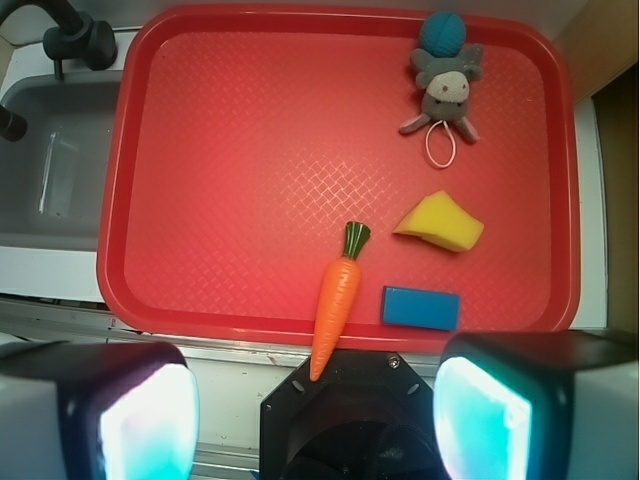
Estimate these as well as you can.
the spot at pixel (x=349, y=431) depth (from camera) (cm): 19.0
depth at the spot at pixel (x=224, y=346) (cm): 27.8
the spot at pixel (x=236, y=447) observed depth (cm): 28.2
